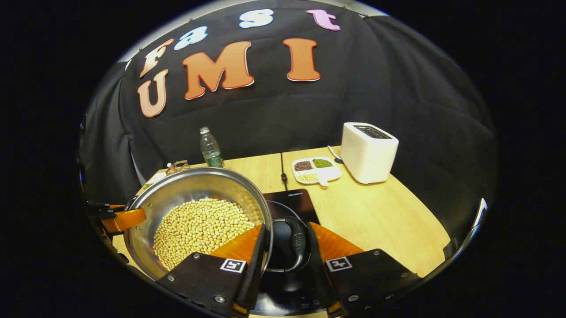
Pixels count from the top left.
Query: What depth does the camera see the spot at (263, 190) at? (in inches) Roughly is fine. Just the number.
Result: 18
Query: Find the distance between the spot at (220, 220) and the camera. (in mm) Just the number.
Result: 189
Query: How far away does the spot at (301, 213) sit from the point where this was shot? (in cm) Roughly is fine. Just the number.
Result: 28
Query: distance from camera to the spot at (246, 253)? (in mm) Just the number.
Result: 79
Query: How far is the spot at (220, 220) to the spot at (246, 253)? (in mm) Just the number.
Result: 136
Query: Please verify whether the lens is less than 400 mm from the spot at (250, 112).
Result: No.
